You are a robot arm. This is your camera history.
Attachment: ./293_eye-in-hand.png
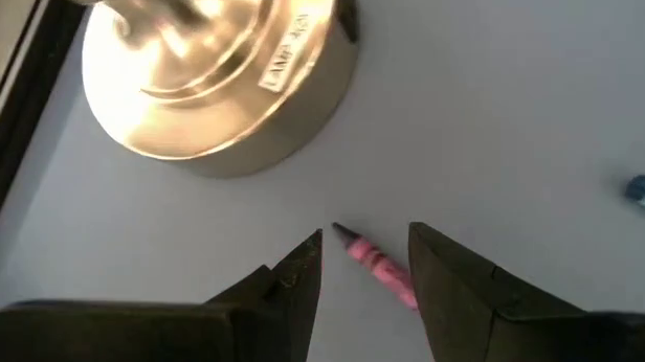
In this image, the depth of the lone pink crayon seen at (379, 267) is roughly 13cm.
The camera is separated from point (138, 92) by 14cm.
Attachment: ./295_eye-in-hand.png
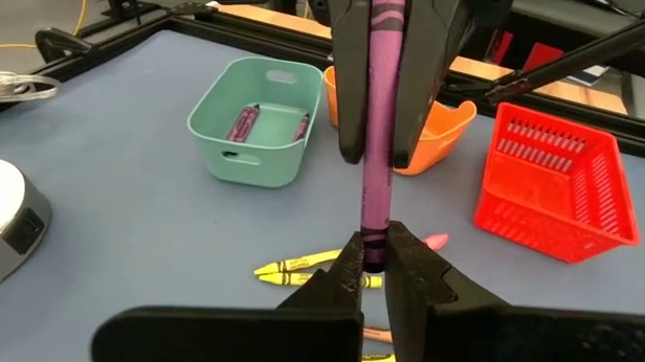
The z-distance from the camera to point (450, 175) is 36cm.
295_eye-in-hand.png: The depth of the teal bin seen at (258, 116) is 40cm.
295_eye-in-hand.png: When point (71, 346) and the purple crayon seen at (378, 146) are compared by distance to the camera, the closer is the purple crayon seen at (378, 146).
